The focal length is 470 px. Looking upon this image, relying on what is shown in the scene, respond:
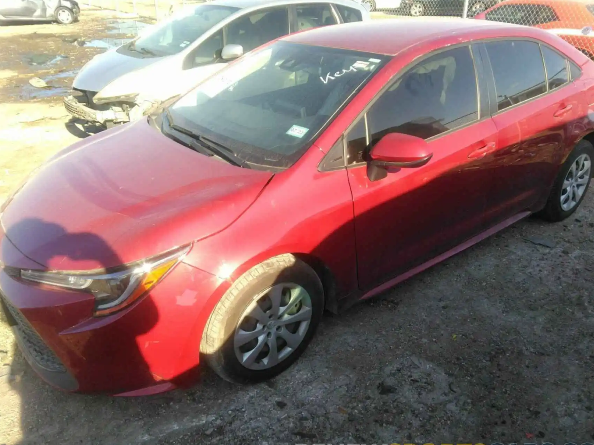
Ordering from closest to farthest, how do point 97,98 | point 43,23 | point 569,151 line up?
point 569,151
point 97,98
point 43,23

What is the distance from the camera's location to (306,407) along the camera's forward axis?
2.46 metres

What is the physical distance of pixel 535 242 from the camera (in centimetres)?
395

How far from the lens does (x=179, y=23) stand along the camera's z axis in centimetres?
682

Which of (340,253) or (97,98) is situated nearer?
(340,253)

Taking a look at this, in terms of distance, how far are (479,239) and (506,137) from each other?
76cm

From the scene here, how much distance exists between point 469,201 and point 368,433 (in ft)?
5.54

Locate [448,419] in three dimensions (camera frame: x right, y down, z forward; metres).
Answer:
(0.78, 1.02, 2.39)

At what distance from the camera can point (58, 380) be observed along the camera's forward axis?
2279 millimetres

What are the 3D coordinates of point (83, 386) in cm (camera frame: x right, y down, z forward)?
(-101, 78, 222)

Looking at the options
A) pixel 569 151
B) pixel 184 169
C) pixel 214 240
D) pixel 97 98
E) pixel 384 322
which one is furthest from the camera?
pixel 97 98

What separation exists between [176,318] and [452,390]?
5.08ft

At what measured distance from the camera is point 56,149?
19.8ft

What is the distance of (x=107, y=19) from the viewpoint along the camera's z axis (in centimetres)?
1966

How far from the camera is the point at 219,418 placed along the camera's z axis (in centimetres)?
241

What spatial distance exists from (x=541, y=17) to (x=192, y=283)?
344 inches

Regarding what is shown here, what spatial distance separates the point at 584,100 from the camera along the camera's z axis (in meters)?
3.81

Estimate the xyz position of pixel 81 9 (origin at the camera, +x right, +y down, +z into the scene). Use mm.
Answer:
(-10773, -10639, 23826)

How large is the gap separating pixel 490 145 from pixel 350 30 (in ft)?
4.13

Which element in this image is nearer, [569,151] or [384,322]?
[384,322]

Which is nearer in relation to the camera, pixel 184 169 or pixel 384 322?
pixel 184 169

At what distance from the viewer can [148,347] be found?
216 centimetres

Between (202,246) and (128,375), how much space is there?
716mm
